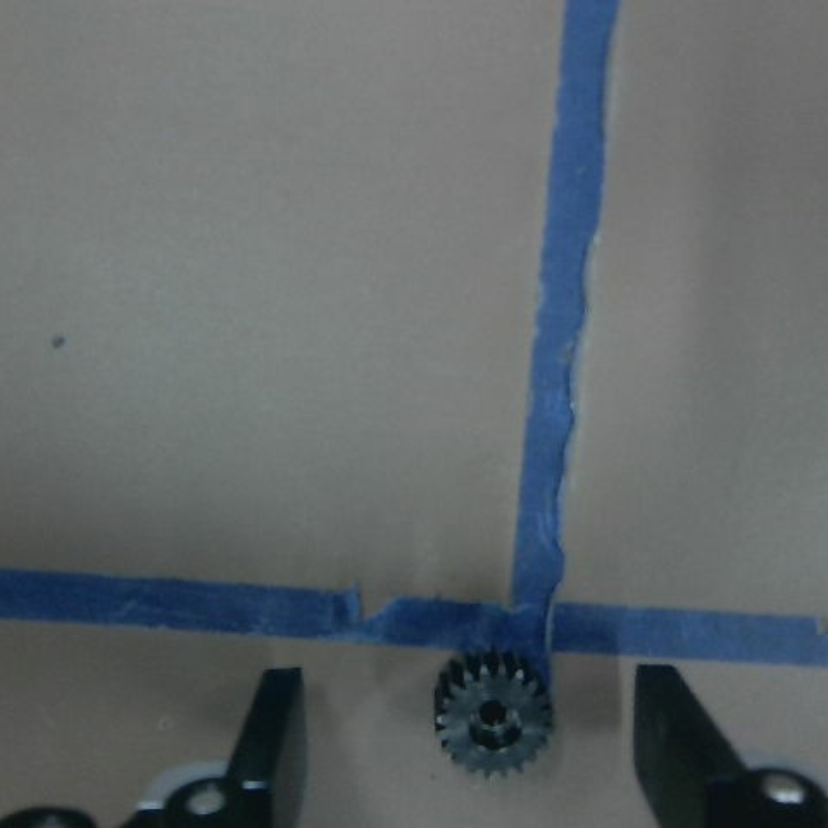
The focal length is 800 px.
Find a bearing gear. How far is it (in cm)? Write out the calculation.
Pixel: (494, 715)
Opposite edges: (493, 651), (493, 771)
Apparent size = 771 - 651 = 120 px
Physical size ≈ 2.2 cm
Depth = focal length * physical size / apparent size = 800 * 2.2 / 120 = 14.7 cm
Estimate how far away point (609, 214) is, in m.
0.147
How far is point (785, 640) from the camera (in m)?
0.157
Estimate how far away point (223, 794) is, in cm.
11.0
